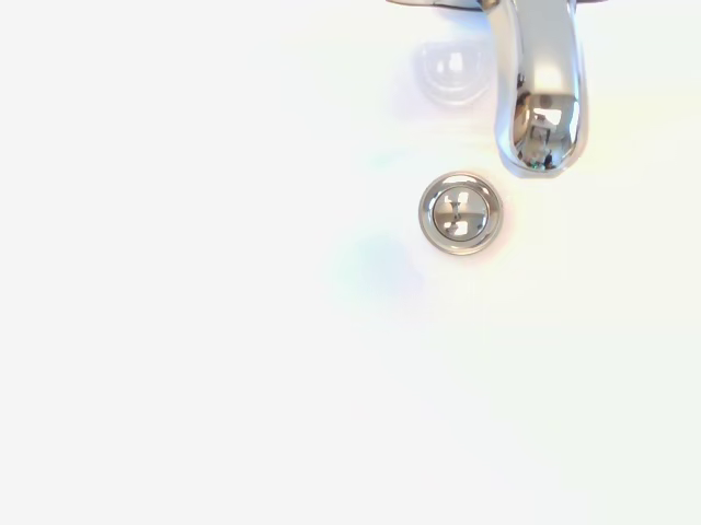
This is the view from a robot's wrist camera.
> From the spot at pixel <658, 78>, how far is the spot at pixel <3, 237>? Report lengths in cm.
50.0 centimetres
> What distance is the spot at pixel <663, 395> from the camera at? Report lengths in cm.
46.3 centimetres
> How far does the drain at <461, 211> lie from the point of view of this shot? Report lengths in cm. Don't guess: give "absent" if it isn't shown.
47.4 centimetres
